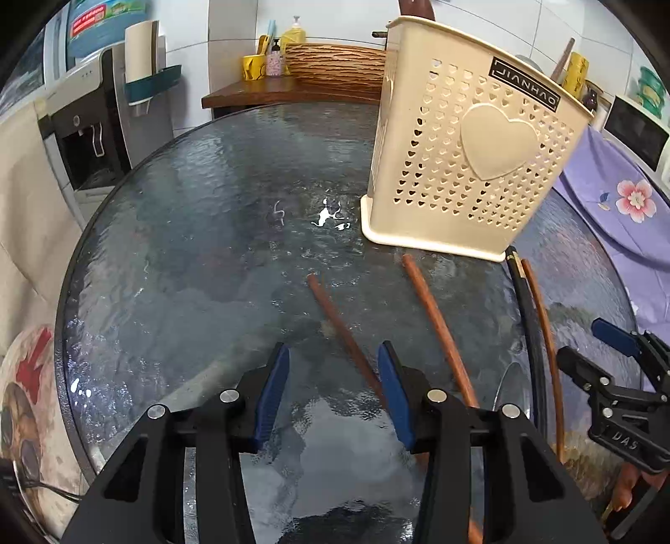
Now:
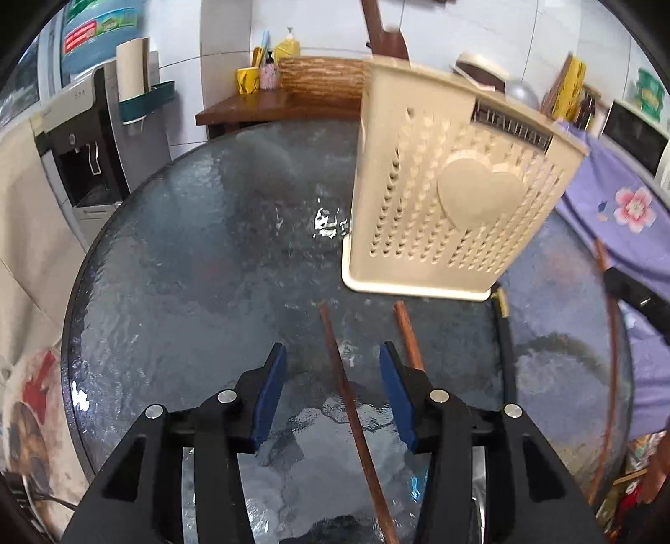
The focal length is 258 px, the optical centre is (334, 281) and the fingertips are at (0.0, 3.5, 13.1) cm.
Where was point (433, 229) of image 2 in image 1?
[455, 179]
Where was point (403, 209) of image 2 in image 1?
[428, 156]
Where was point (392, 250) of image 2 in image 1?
[415, 199]
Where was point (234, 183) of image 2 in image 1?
[239, 162]
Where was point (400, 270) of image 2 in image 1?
[422, 222]
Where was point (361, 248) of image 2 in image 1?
[385, 196]
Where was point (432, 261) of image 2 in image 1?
[453, 213]
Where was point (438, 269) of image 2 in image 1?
[458, 222]
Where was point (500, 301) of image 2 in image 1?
[516, 263]
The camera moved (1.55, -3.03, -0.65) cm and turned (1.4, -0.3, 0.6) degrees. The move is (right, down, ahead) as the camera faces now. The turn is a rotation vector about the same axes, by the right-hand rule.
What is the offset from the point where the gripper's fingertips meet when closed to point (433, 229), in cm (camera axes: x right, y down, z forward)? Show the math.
Same point in image 1: (455, 179)
Lens distortion: too large to triangulate
Depth by eye: about 14.7 cm
Right of the camera: about 6.0 cm
Down from the camera: about -3.2 cm
Offset = (right, down, depth) - fingertips = (6.0, -3.2, 14.7) - (0.0, 3.5, 13.1) = (6.0, -6.7, 1.6) cm
Is that point where the fingertips would close? no
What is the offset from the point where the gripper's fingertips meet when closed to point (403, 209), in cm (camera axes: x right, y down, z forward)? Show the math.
Same point in image 1: (428, 156)
Lens distortion: too large to triangulate
Depth by eye: about 13.7 cm
Right of the camera: about 3.9 cm
Down from the camera: about -4.1 cm
Offset = (right, down, depth) - fingertips = (3.9, -4.1, 13.7) - (0.0, 3.5, 13.1) = (3.9, -7.6, 0.6) cm
Is that point where the fingertips would close? no
